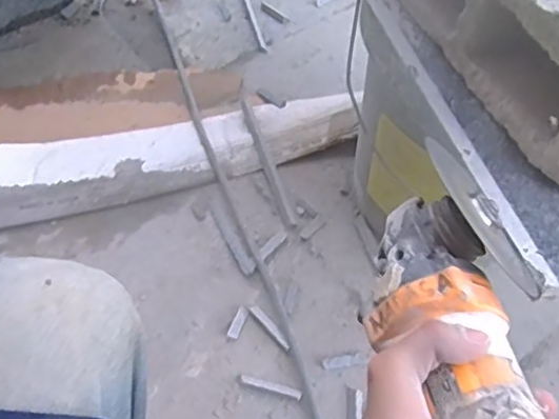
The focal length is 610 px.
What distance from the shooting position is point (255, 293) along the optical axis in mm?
718

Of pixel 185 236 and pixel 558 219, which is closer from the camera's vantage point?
pixel 558 219

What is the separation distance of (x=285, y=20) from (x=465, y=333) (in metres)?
0.826

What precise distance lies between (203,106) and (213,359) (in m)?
0.379

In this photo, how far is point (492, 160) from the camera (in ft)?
1.347

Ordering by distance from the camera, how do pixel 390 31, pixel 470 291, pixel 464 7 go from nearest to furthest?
1. pixel 470 291
2. pixel 464 7
3. pixel 390 31

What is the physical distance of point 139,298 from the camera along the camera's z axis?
71.6 centimetres

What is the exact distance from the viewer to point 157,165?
81.5cm

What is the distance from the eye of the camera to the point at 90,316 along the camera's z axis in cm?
31.2

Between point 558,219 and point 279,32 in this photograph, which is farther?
point 279,32

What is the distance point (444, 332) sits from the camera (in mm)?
285

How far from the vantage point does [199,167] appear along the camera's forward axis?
32.19 inches

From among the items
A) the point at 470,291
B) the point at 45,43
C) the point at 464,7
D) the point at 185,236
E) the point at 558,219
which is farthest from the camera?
the point at 45,43

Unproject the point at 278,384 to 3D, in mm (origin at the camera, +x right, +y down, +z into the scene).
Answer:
(-1, 192, 664)

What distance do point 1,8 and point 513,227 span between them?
851mm

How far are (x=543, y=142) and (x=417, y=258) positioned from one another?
0.136 m

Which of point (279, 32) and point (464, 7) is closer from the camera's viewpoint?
point (464, 7)

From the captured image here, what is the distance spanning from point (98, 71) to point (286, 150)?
0.318 meters

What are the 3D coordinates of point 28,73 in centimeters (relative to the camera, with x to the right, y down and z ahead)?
(-37.2, -20.2, 90.9)

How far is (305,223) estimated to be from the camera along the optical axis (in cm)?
77.8

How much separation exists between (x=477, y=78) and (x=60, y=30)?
2.491 feet

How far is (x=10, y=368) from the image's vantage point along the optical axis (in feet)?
0.964

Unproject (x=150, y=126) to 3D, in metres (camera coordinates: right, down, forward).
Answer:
(-0.182, -0.116, 0.856)
